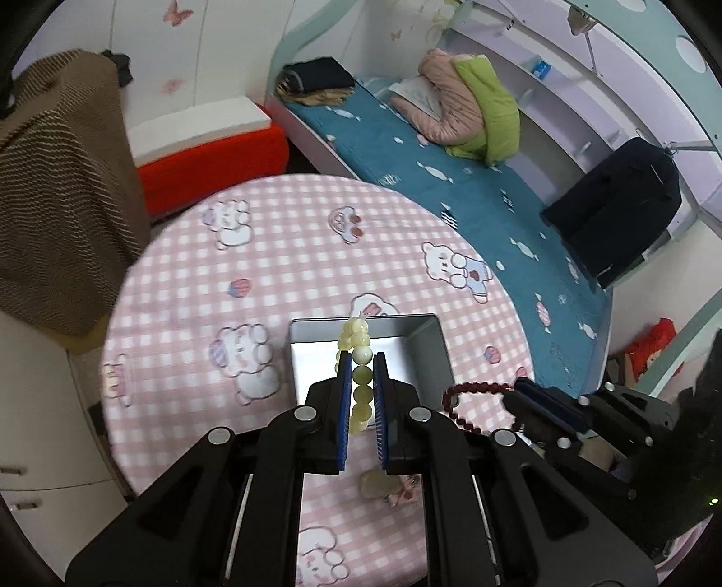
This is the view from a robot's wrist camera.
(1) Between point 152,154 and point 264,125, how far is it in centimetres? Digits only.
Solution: 48
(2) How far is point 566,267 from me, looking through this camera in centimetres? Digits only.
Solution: 111
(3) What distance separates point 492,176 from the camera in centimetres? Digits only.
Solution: 128
